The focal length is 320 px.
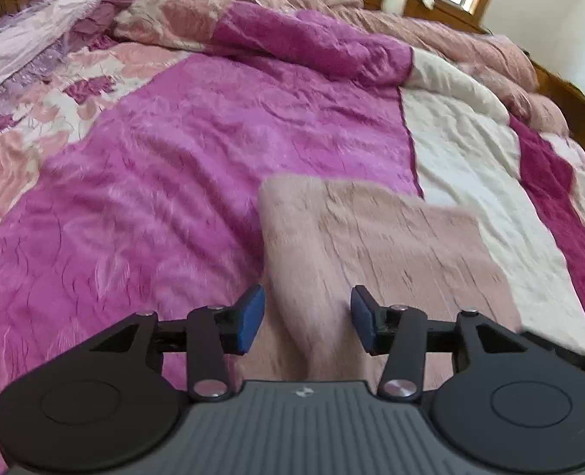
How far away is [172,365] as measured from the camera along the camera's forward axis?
166 mm

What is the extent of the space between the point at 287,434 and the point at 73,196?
268 millimetres

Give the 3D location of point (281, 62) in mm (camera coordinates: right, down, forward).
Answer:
(-21, -310, 512)

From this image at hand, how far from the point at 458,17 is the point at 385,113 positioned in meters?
2.059

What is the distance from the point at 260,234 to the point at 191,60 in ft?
1.333

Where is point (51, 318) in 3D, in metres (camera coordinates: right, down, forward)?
(-0.160, 0.056, 0.164)

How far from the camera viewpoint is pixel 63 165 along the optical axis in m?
0.240

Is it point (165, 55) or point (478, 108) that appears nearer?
point (165, 55)

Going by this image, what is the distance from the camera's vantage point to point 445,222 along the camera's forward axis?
0.267 m

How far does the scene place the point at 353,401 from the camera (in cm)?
5.8

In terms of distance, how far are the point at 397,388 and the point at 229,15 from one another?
0.605 m

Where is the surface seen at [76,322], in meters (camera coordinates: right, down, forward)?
(-0.140, 0.057, 0.169)

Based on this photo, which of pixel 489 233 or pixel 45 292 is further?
pixel 489 233

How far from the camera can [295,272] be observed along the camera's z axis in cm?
17.4

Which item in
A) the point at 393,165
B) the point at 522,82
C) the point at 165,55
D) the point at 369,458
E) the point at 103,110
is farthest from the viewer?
the point at 522,82

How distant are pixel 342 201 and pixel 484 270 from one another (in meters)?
0.126

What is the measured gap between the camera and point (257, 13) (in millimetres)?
470

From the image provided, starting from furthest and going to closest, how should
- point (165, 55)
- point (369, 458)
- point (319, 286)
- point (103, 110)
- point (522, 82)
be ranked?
1. point (522, 82)
2. point (165, 55)
3. point (103, 110)
4. point (319, 286)
5. point (369, 458)

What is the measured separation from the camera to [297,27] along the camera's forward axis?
477 millimetres

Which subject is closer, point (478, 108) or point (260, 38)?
point (260, 38)

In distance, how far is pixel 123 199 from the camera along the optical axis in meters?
0.239

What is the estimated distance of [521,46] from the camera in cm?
191.0

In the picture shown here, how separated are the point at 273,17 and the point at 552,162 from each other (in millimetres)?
647
